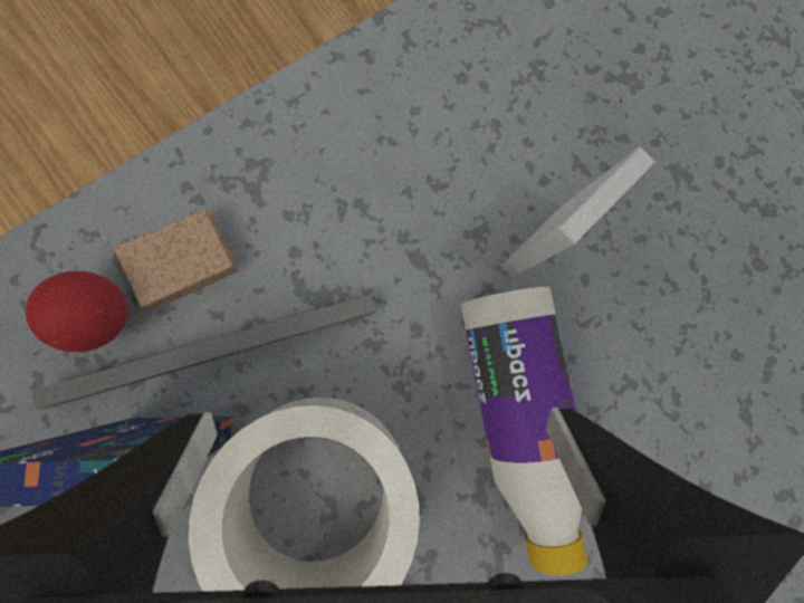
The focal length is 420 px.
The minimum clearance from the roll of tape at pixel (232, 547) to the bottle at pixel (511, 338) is 45 millimeters.
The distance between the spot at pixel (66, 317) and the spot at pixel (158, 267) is 49 millimeters.
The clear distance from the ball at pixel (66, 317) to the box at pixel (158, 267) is 5 millimeters.
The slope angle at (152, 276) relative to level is 0 degrees.
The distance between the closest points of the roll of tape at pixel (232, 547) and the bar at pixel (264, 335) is 36 millimeters.
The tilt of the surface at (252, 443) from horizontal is 0 degrees.
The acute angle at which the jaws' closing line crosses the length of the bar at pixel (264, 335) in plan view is 17 degrees.
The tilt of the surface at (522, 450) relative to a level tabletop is 36 degrees.
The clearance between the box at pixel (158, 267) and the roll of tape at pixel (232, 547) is 83 millimeters.
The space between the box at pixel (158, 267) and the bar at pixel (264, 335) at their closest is 28 millimeters.
